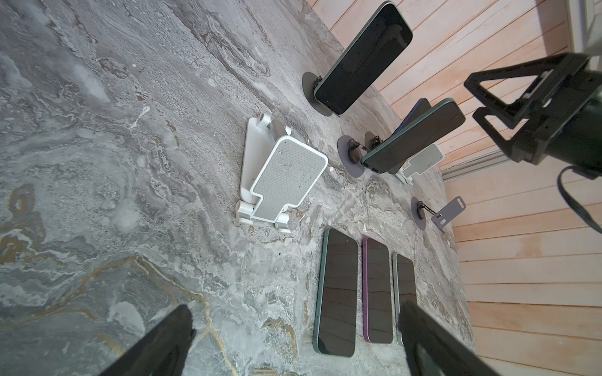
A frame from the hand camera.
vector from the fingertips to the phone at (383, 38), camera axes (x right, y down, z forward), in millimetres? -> (125, -256, 202)
